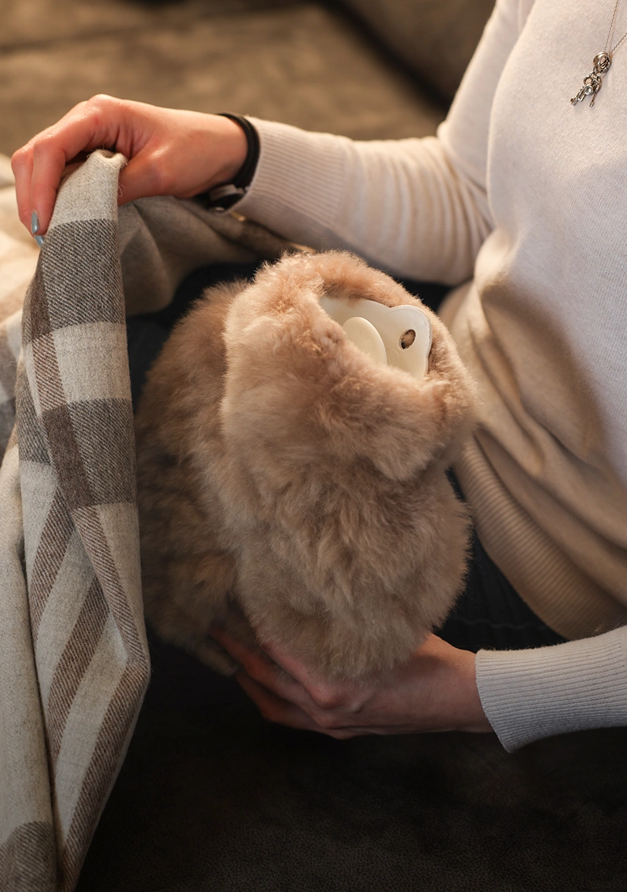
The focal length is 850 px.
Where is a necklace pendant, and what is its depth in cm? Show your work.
Position in the image: (594, 78)
Opposite edges: (575, 104), (608, 52)
Size in pixels = sqrt((608 - 575)**2 + (104 - 52)**2) = 62 px
Real size ~ 4.2 cm
Depth = focal length * real size / size in pixels = 850 * 4.2 / 62 = 57.6 cm
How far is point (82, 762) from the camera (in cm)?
50.5
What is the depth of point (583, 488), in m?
0.629
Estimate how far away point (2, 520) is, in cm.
55.2
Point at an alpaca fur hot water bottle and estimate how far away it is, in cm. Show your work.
Position in the image: (300, 476)
Opposite edges: (282, 259), (325, 676)
Size in pixels = sqrt((325 - 282)**2 + (676 - 259)**2) = 419 px
Real size ~ 24.4 cm
Depth = focal length * real size / size in pixels = 850 * 24.4 / 419 = 49.5 cm
